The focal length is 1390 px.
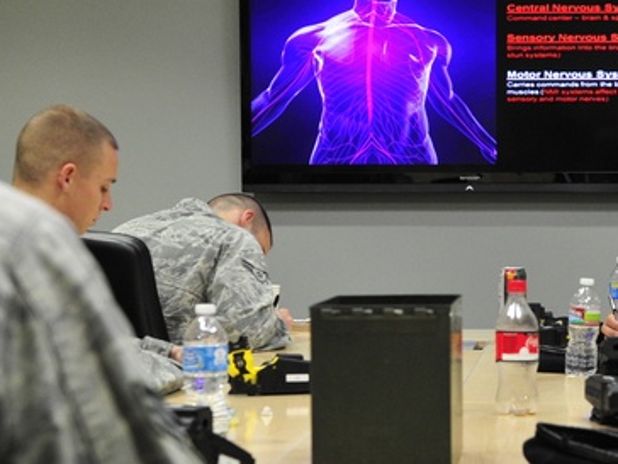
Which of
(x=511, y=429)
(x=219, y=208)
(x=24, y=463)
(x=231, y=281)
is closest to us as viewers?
(x=24, y=463)

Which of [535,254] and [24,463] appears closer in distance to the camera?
[24,463]

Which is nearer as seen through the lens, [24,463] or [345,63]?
[24,463]

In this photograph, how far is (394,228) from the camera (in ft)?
19.0

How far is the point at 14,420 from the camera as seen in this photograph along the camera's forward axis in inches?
39.8

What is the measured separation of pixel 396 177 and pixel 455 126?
12.5 inches

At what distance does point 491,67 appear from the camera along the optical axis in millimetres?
5582

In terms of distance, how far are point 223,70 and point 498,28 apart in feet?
3.81

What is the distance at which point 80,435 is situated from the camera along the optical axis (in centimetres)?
104

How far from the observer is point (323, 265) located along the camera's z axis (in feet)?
19.2

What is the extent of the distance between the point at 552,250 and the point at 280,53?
1.37 metres

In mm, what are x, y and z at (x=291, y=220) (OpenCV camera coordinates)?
(-71, -49, 5864)

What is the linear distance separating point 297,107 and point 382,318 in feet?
11.6

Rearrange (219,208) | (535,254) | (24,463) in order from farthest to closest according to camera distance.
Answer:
(535,254) > (219,208) > (24,463)

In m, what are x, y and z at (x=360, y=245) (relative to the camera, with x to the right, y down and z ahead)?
(0.22, 0.06, 5.82)

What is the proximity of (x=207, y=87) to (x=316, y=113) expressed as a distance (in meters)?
0.50

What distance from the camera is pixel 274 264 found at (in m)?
5.87

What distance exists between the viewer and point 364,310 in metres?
2.26

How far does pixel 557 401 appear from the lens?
10.6 feet

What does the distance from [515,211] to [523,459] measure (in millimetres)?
3306

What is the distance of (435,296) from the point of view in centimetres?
233

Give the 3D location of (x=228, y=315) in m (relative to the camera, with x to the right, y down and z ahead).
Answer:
(-0.22, 0.23, 3.92)
